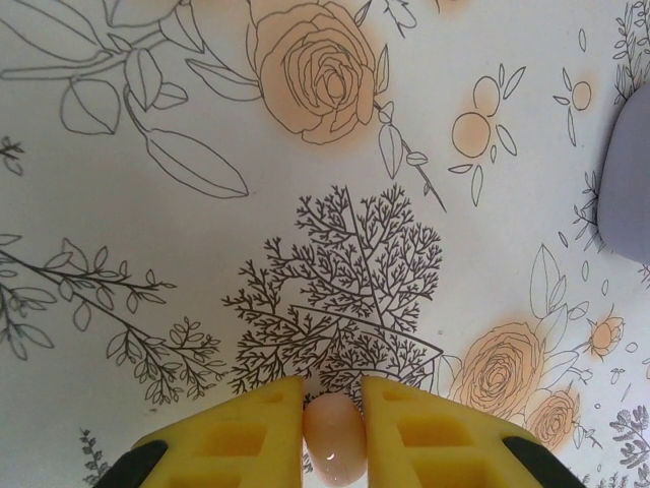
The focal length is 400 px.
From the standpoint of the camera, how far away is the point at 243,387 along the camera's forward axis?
0.289 ft

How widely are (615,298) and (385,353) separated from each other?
102 mm

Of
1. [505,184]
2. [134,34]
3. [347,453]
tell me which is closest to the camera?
[134,34]

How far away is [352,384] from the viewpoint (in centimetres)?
10.1

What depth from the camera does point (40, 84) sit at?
0.200ft

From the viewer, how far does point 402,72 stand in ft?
0.29

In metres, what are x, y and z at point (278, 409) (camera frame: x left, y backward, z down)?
(0.009, -0.074, 0.031)

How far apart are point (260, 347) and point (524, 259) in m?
0.08

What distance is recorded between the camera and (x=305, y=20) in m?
0.08

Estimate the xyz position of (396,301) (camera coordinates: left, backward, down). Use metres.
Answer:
(-0.017, -0.101, 0.015)

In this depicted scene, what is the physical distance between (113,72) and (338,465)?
0.09 m

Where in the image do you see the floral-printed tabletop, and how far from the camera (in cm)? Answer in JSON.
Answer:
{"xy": [203, 285], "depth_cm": 7.9}

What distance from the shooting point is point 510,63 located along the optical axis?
0.10 metres

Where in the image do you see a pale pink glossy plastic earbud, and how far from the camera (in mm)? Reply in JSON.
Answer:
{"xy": [333, 439], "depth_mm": 86}

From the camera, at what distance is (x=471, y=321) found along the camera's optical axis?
0.377 ft

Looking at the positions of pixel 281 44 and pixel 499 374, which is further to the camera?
pixel 499 374

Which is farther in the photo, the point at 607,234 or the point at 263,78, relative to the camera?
the point at 607,234

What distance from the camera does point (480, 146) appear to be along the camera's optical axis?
0.10m

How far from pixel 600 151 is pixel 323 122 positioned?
95 mm
